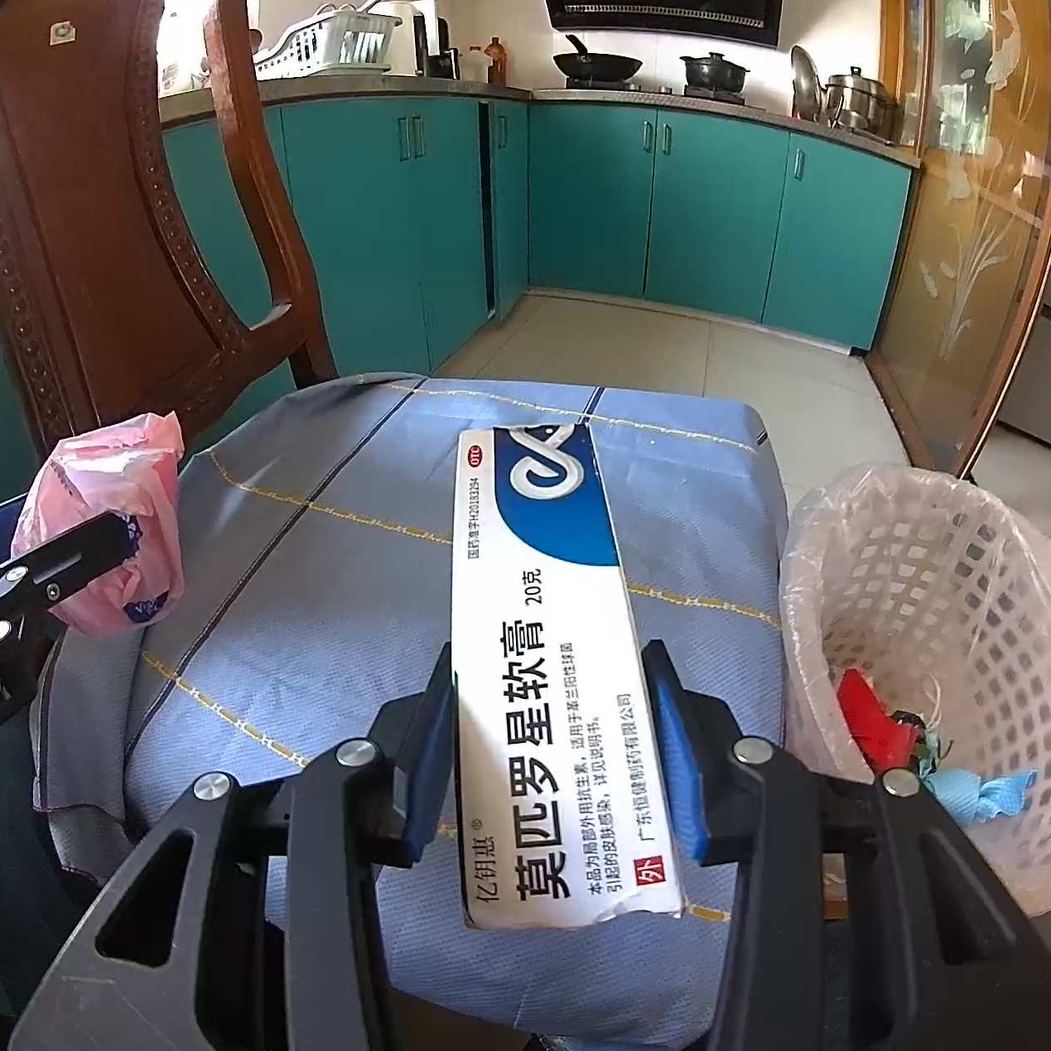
> As seen in the photo, which lies farther from the camera: the basket near [912, 578] or the white box near [562, 799]?
the basket
> Would a 9cm slot accommodate the white box near [562, 799] widthwise?
yes
